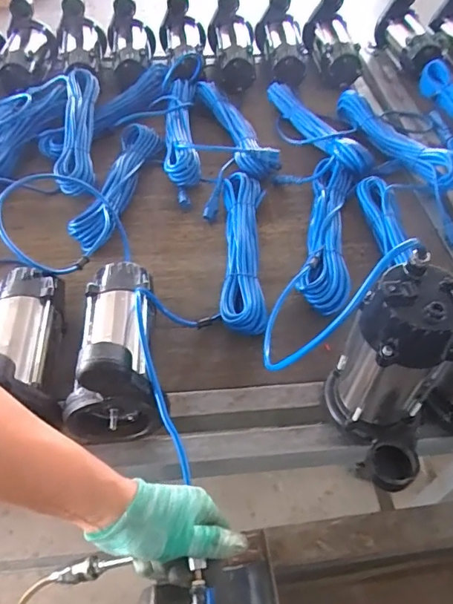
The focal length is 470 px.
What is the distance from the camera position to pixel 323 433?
0.597 metres

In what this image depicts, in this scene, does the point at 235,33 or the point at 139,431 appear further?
the point at 235,33

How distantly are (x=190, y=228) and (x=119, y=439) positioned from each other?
1.326 ft

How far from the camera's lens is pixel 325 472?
1.308 m

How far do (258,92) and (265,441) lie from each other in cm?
84.6

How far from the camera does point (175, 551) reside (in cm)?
41.2

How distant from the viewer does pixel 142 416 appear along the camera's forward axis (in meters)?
0.589

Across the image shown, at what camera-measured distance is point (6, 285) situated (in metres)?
0.633

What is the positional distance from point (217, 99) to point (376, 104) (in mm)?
396

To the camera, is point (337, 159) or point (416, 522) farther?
point (337, 159)

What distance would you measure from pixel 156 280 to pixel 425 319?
44.5 cm

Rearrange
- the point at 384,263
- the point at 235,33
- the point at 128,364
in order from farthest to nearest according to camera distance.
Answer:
1. the point at 235,33
2. the point at 128,364
3. the point at 384,263

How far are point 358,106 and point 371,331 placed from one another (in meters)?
0.705

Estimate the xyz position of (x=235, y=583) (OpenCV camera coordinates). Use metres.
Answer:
(0.009, 0.289, 0.479)

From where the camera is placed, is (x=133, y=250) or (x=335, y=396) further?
(x=133, y=250)

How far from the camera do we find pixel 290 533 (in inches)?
20.50

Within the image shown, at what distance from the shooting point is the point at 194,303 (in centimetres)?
72.7

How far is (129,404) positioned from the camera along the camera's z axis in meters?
0.526

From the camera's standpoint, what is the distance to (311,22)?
116.4 cm

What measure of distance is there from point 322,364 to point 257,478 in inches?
29.06

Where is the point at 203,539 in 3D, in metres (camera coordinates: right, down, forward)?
(-0.021, 0.217, 0.428)

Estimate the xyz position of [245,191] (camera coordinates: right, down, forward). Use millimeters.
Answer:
(34, -196, 832)

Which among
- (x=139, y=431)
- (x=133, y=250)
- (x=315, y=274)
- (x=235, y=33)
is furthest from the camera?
(x=235, y=33)
